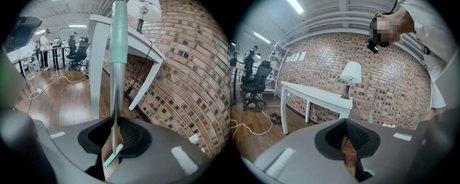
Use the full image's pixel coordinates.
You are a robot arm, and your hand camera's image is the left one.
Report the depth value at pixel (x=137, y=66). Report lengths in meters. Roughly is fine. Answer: 0.67 m.
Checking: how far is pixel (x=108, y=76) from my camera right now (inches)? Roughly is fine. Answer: 60 in.
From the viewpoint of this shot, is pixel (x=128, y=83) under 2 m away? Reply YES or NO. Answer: YES.
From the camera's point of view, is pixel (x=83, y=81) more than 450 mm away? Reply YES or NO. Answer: YES.
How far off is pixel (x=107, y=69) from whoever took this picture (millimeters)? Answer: 1615 mm.
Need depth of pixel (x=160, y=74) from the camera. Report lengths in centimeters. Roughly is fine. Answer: 44 cm.
